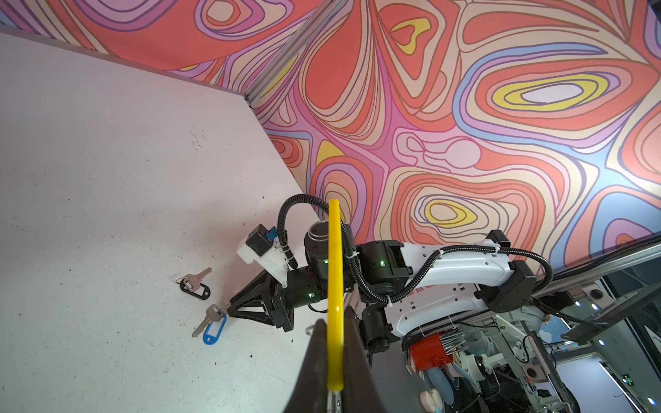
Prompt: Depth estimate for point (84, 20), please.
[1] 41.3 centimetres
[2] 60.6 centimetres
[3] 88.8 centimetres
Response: 1

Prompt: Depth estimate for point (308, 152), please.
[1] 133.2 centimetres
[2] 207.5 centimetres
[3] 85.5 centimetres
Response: 3

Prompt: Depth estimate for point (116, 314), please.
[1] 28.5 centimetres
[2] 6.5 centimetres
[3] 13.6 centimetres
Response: 1

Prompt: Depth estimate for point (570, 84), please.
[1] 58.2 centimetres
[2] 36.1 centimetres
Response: 1

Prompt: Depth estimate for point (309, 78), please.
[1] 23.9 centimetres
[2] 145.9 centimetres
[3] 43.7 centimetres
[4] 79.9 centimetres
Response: 4

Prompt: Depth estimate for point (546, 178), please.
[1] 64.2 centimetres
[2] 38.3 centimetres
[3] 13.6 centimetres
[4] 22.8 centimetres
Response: 1

